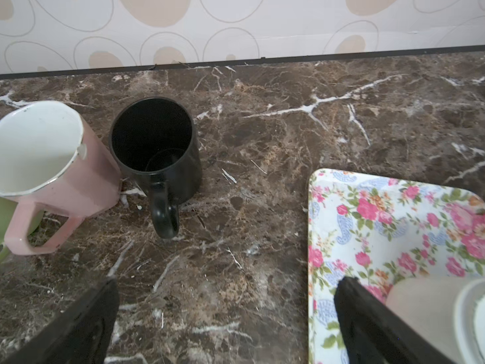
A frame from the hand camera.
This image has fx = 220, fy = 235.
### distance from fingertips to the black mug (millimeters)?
I'd put it at 213 millimeters.

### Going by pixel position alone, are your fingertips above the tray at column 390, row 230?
No.

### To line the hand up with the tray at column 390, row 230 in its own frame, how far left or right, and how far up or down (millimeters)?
You'd move 200 millimeters right and 96 millimeters down.

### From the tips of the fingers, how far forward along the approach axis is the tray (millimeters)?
Looks like 141 millimeters.

